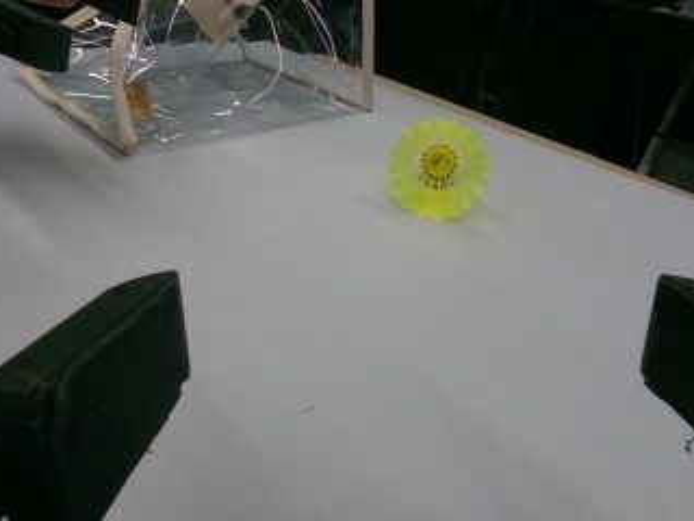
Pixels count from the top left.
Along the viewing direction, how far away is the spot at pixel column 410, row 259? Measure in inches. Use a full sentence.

Along the camera's viewing axis, the spot at pixel column 410, row 259 is 11 in out.

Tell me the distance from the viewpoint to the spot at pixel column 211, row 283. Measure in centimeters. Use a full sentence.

In this image, the depth of the spot at pixel column 211, row 283 is roughly 23 cm.

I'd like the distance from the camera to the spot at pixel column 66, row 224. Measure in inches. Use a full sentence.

In camera coordinates, the spot at pixel column 66, row 224 has a depth of 10 in.

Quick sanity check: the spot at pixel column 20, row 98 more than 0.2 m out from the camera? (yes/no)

Yes

